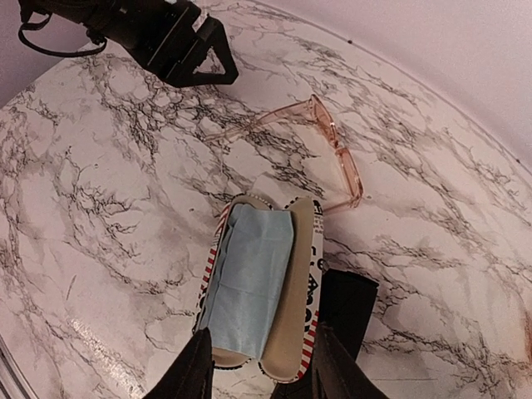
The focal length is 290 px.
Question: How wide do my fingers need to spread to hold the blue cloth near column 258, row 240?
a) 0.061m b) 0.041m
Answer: a) 0.061m

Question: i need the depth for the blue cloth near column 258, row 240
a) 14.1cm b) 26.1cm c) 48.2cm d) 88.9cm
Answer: b) 26.1cm

